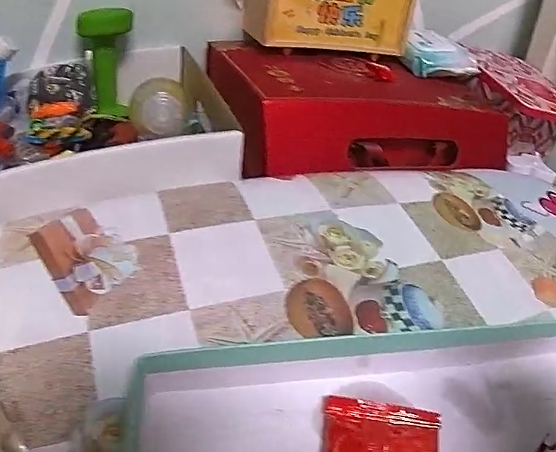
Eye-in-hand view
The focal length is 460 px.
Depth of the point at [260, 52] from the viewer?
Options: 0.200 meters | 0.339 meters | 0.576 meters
0.576 meters
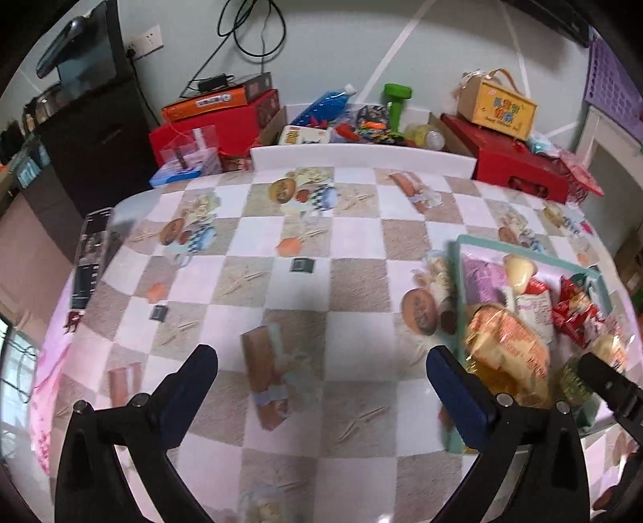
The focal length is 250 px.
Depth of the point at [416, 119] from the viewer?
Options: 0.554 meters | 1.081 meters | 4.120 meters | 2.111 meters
0.554 meters
